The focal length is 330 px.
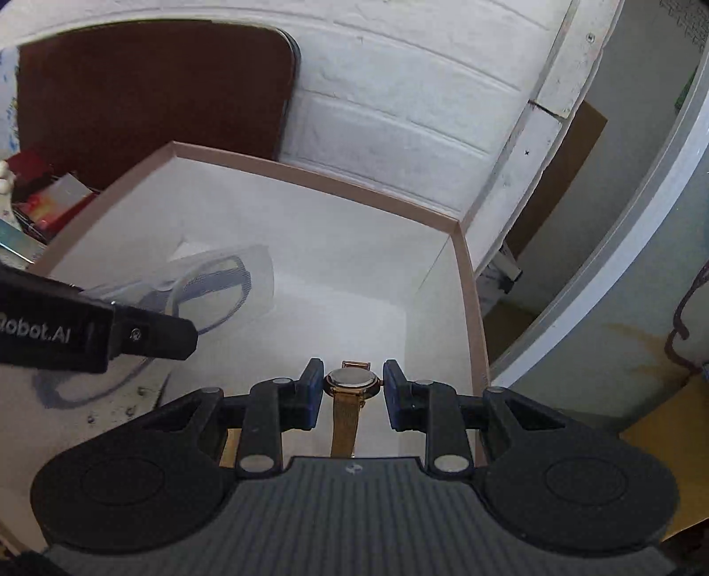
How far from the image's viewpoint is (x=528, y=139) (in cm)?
26.1

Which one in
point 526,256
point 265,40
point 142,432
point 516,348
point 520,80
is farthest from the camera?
point 526,256

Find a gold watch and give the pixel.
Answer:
(352, 383)

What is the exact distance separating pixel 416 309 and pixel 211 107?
27.5cm

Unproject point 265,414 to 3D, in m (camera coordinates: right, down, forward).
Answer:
(-0.023, 0.030, 0.075)

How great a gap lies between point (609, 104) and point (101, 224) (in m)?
1.536

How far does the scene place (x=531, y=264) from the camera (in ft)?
4.553

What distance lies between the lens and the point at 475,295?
20.2 centimetres

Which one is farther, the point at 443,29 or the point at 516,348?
the point at 516,348

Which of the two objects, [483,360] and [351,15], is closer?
[483,360]

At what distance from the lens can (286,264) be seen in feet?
1.044

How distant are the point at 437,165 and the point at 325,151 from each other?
0.117 meters

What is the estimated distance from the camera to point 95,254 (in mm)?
179

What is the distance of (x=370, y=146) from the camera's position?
0.313 m

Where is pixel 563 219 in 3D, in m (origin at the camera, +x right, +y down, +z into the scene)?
(0.904, -0.318, 1.218)

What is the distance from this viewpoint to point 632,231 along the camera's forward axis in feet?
0.897

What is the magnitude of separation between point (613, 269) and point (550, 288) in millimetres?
1311

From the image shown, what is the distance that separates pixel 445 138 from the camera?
0.295m
